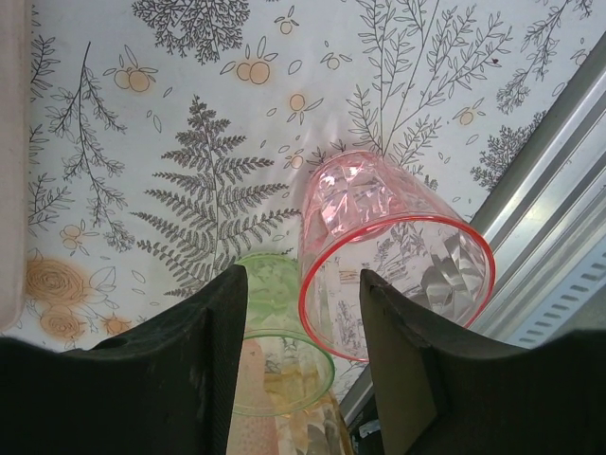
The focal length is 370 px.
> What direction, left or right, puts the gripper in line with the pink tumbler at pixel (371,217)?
I'm going with right.
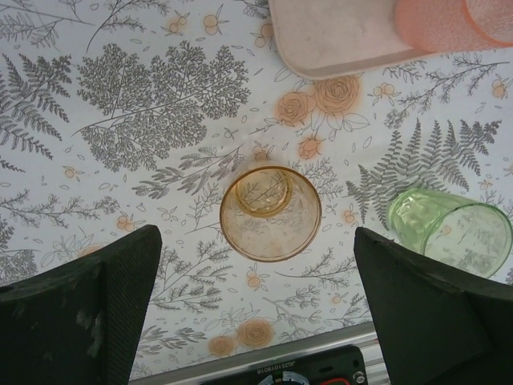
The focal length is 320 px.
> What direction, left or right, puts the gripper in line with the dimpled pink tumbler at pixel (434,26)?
I'm going with right.
